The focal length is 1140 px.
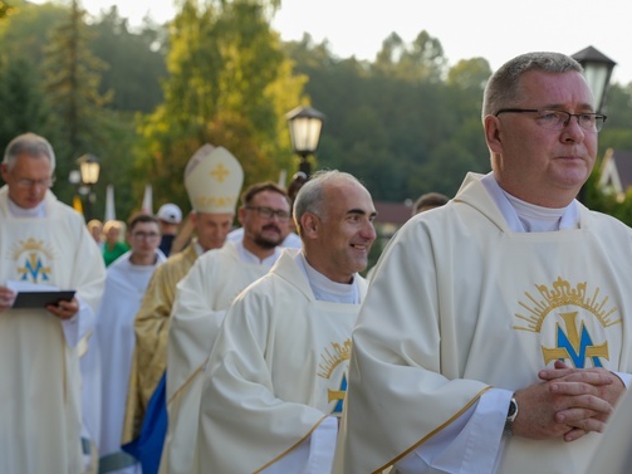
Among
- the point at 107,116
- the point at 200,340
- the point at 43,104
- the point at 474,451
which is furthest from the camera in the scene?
the point at 107,116

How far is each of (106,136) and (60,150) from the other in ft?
47.4

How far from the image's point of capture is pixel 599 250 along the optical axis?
11.5 feet

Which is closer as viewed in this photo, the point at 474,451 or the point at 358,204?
the point at 474,451

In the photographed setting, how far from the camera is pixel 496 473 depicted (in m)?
3.25

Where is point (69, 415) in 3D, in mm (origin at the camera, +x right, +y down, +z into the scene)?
(-1628, 1179, 7515)

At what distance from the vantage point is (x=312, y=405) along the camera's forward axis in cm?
495

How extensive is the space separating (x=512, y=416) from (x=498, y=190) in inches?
29.3

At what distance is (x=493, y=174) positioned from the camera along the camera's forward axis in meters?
3.60

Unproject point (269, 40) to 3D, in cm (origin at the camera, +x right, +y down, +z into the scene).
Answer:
(-196, -824, 4784)

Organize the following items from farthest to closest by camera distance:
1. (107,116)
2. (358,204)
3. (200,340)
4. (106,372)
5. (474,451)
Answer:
(107,116), (106,372), (200,340), (358,204), (474,451)

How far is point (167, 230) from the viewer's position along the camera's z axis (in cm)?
1213

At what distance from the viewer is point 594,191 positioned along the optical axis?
80.5 ft

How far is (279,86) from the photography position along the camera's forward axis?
169ft

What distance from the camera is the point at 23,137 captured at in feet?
24.0

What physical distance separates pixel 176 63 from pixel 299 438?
44.8 metres

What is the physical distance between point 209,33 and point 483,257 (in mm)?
45269

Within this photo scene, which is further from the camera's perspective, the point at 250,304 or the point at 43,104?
the point at 43,104

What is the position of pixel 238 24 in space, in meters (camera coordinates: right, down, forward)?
(-3.25, -8.85, 47.40)

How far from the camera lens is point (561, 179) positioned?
3.37m

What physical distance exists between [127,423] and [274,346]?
3.48 m

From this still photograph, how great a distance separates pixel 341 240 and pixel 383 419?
1896mm

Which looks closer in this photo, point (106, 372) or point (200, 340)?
point (200, 340)
